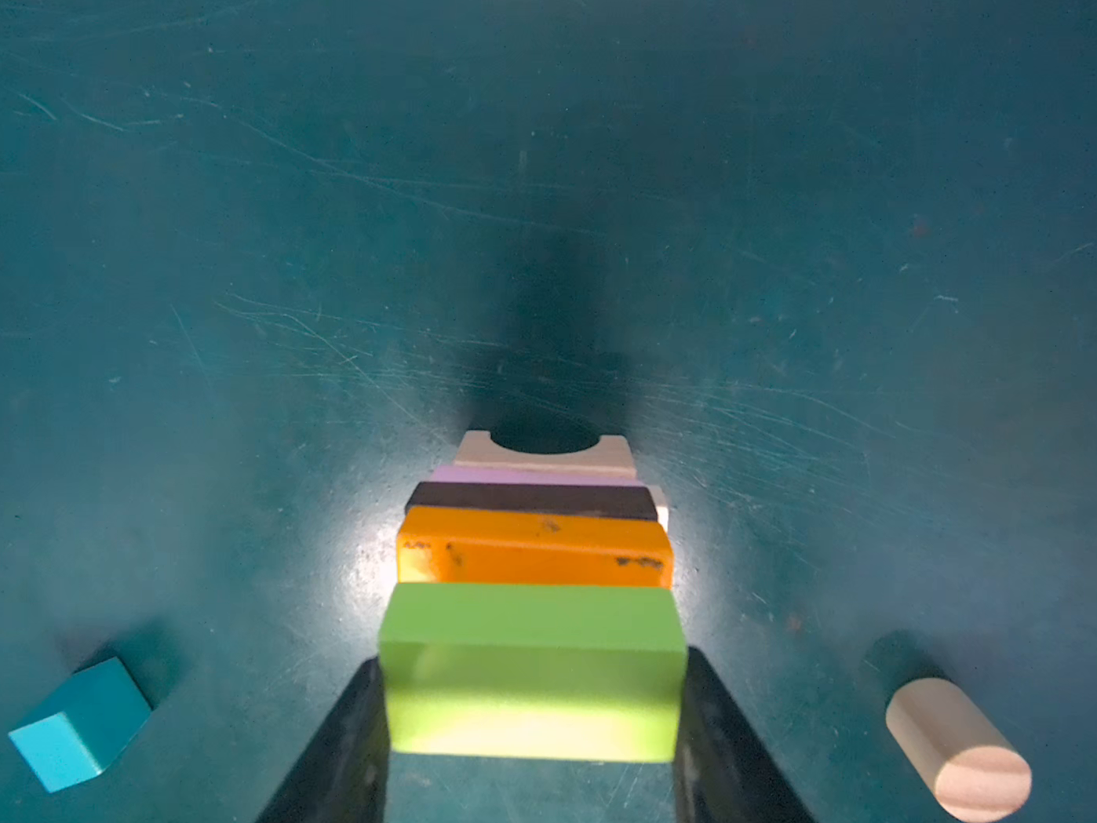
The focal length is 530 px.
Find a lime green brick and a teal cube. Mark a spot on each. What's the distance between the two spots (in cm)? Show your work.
Lime green brick: pixel (524, 670), depth ≈ 8.9 cm
Teal cube: pixel (69, 739), depth ≈ 21.1 cm
Gap in the image plane ≈ 19.9 cm
Depth gap = 21.1 - 8.9 = 12.2 cm
Distance = √(gap in the image plane² + depth gap²) = √(19.9² + 12.2²) = 23.3 cm
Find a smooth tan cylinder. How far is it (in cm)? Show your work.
Location: (974, 771)
Edges: (923, 780), (989, 721)
Apparent span = √((989 - 923)² + (780 - 721)²) = 89 px
True span ≈ 3.0 cm
Distance from the camera = focal length × true span / apparent span = 530 × 3.0 / 89 = 17.9 cm
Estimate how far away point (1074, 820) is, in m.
0.214
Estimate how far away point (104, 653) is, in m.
0.237
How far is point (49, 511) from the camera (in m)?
0.221
